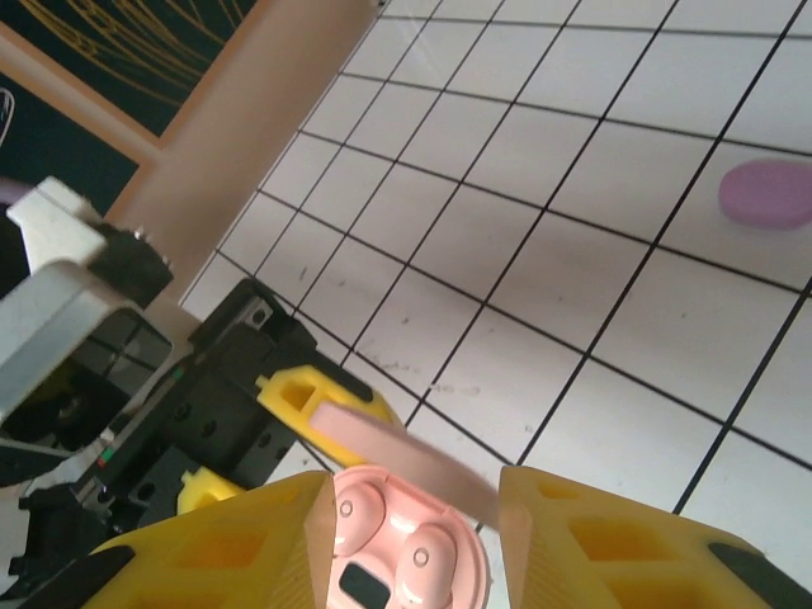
In the picture from the camera on the wrist, what's the up/down difference between the pink earbud located at (426,563) and the gripper's direction line, in metres? Roughly is fine.
Answer: 0.04 m down.
